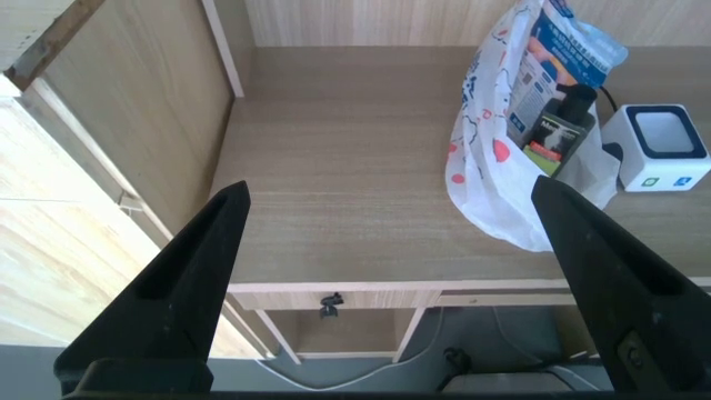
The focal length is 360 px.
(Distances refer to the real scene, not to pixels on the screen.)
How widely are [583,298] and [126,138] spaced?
0.377m

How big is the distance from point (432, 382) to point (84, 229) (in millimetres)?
877

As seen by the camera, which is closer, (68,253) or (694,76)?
(68,253)

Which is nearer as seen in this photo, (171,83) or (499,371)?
(171,83)

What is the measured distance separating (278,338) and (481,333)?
597 mm

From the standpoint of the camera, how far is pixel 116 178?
339 mm

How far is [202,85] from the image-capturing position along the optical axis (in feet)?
1.586

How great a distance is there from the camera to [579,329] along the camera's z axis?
0.961 meters

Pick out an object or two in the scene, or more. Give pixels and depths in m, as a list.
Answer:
- bag [496,166]: 0.409 m

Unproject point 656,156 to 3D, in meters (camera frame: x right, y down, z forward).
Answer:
(0.374, -0.066, 0.454)

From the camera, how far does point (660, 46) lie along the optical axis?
66.5 centimetres

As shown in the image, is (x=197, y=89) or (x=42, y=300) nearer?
(x=197, y=89)

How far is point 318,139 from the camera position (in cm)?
53.2

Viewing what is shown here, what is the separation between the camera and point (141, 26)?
1.156 ft

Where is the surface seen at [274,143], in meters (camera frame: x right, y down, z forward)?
(-0.116, -0.093, 0.525)

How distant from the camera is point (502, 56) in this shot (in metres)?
0.445

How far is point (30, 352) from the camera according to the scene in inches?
40.38

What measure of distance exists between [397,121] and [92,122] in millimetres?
384
